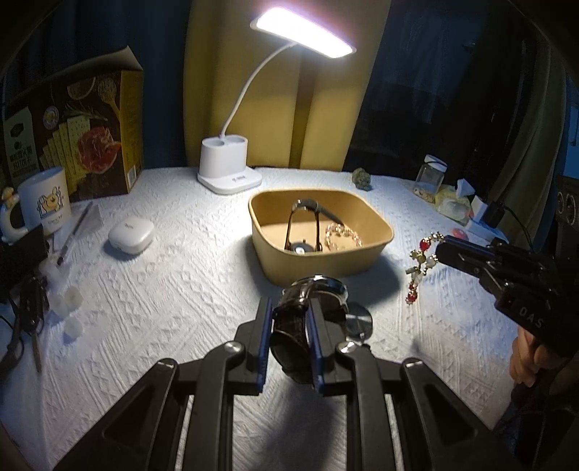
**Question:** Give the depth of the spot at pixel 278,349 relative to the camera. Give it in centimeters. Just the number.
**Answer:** 10.7

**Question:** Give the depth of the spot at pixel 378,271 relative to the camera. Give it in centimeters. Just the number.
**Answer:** 27.2

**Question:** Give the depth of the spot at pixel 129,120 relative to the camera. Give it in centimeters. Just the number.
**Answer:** 25.1

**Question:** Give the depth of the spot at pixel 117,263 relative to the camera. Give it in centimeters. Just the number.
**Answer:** 20.3

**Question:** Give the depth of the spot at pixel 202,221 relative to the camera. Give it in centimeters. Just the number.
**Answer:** 28.5

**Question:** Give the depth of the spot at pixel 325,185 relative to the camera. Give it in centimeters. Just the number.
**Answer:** 44.0

